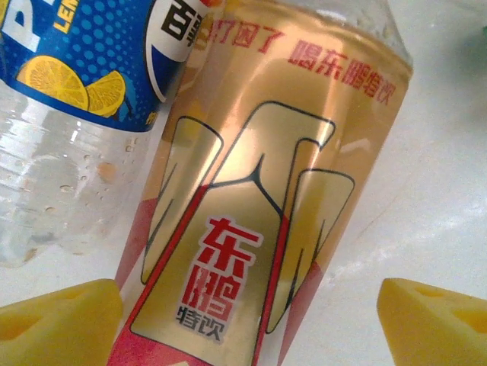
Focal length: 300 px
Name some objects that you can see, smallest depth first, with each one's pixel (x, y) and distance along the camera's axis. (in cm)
- gold drink bottle: [269, 146]; 7.0 cm
- clear plastic bottle: [83, 85]; 8.2 cm

